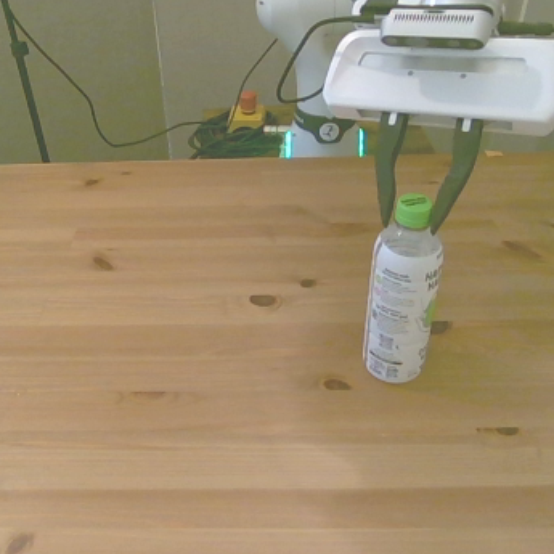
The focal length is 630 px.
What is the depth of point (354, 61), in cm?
57.3
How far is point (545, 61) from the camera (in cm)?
50.3
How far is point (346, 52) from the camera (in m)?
0.575
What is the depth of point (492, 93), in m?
0.514
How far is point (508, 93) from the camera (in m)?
0.508
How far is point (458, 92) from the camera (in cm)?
52.5
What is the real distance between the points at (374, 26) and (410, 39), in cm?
3.3
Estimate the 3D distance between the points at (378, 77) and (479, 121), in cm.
9.4
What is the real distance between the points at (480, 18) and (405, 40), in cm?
6.4
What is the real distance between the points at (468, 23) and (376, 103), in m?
0.099
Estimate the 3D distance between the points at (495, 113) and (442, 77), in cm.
5.5
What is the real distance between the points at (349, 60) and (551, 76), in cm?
16.8
